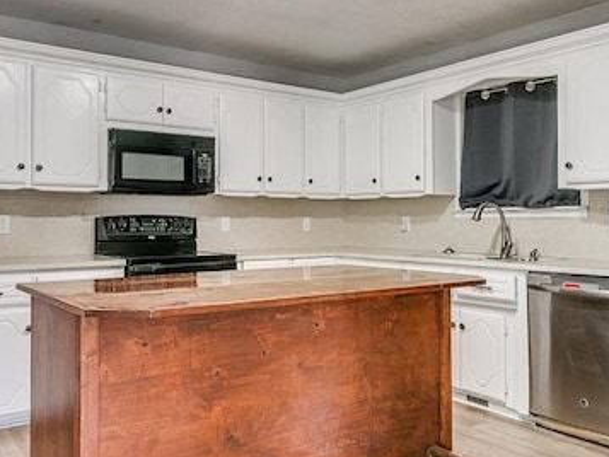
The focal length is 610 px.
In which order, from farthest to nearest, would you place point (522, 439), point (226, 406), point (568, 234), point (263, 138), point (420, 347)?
point (263, 138) → point (568, 234) → point (522, 439) → point (420, 347) → point (226, 406)

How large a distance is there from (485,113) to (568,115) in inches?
34.1

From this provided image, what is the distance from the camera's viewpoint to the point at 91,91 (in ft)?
13.1

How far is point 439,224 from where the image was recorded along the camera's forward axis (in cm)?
492

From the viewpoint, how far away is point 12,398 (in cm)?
344

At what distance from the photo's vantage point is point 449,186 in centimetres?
475

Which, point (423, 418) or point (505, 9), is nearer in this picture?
point (423, 418)

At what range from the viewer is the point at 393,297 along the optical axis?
2.48 meters

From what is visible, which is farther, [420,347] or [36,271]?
[36,271]

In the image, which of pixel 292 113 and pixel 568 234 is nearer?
pixel 568 234

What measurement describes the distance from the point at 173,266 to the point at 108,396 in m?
2.36

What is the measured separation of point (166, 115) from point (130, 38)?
704 millimetres

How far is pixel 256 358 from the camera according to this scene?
2.12 meters

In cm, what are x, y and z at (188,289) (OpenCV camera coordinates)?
(-39, 20, 203)

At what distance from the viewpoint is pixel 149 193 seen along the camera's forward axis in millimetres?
4314

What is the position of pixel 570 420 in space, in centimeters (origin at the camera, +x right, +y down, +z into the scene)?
(145, 104, 343)

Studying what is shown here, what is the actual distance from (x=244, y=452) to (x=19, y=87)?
2.77 metres

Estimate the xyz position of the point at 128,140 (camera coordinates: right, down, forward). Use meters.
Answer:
(-1.20, -0.60, 4.10)

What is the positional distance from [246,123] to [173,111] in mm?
646

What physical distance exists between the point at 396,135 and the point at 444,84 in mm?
571

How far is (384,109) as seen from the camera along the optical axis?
16.3ft

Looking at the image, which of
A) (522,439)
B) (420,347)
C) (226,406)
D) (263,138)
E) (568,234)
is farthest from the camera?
(263,138)

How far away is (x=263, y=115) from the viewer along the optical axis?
192 inches
